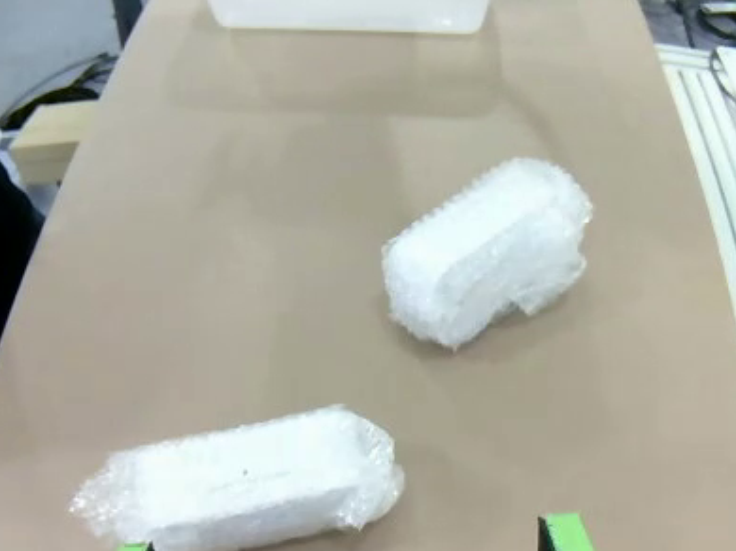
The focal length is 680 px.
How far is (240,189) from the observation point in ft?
1.934

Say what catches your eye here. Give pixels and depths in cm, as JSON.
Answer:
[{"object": "roll", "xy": [242, 487], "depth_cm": 35.9}]

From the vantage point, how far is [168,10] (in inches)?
30.04

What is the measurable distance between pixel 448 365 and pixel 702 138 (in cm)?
56.8

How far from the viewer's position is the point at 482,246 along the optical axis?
1.457 feet

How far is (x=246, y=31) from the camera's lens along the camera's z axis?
72.7cm

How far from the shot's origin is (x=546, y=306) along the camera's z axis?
517 millimetres

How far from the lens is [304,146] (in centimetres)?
61.8

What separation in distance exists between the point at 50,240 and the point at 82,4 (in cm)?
232.0

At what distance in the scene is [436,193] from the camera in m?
0.584

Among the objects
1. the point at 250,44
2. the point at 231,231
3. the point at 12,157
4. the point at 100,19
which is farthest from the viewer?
the point at 100,19

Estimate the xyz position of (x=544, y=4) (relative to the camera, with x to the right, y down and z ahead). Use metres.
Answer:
(0.208, -0.323, 0.753)

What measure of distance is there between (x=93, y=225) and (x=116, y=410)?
0.608ft

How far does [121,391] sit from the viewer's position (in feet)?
1.574

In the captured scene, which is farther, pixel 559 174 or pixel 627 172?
pixel 627 172

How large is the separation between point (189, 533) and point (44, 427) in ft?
0.604

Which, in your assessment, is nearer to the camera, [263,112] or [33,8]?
[263,112]

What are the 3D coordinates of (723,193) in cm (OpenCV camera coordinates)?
(43.9, -11.1, 77.0)
